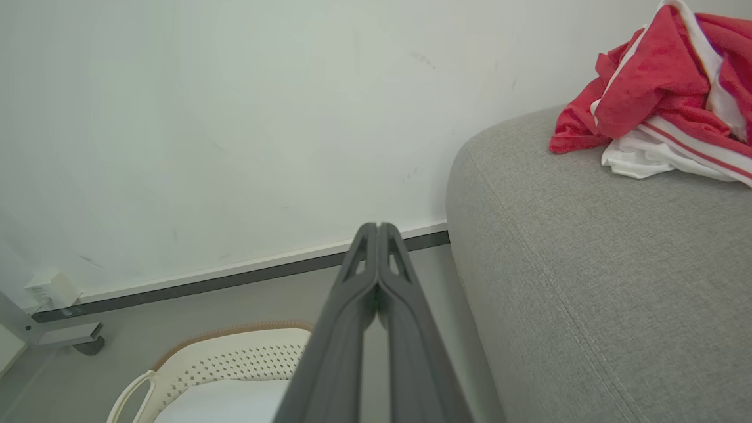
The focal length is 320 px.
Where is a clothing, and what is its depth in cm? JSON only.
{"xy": [671, 87], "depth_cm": 25.0}
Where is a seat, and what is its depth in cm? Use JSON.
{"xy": [618, 266], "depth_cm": 23.2}
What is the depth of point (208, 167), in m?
0.660
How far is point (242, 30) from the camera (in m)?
0.526
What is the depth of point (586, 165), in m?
0.320
